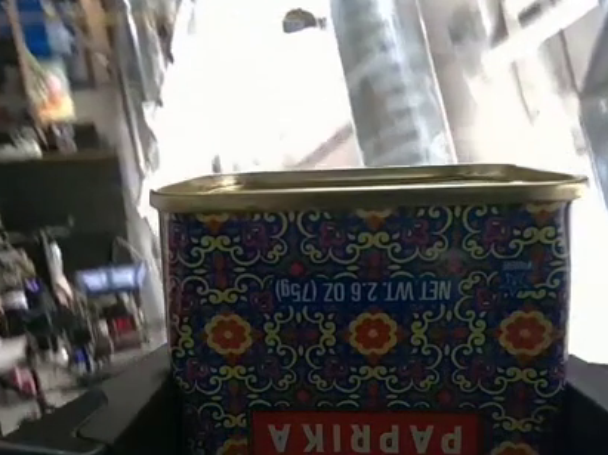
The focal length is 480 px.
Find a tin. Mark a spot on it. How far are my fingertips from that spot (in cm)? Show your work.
Where the fingertips would meet: at (350, 353), depth ~ 11.0 cm
Tin: at (370, 347), depth ~ 7.3 cm
Ahead = object depth - fingertip depth = 7.3 - 11.0 = -3.7 cm
Right of the fingertips ~ 0.0 cm
Down from the fingertips ~ -0.7 cm
Total distance = sqrt(ahead**2 + right**2 + down**2) = sqrt((-3.7)**2 + 0.0**2 + (-0.7)**2) = 3.8 cm
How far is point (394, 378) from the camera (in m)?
0.074
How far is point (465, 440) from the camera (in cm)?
7.5
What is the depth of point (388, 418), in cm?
7.5
